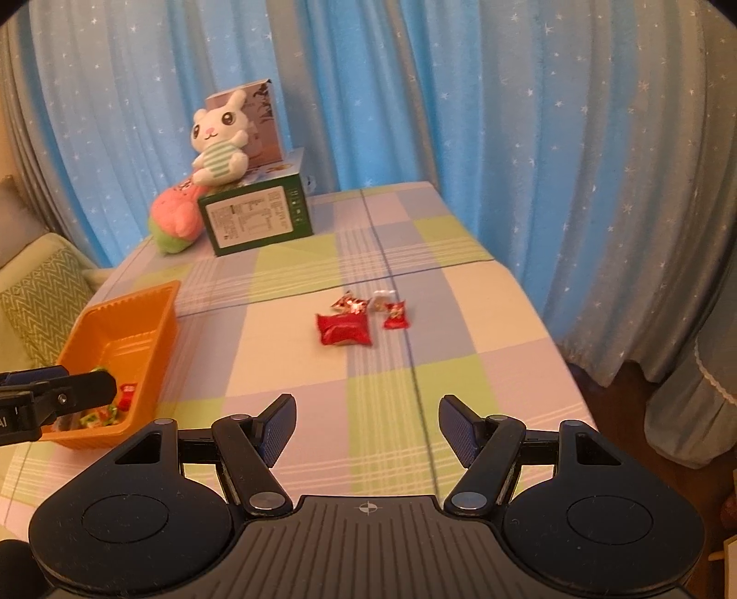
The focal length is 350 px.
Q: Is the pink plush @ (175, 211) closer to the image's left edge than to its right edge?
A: Yes
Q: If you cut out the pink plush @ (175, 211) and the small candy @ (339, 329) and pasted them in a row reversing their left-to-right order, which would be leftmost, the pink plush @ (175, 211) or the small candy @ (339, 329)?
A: The small candy
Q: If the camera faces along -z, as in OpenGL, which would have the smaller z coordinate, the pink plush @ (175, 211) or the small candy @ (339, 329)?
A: The pink plush
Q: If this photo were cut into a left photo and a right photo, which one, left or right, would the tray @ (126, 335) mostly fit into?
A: Left
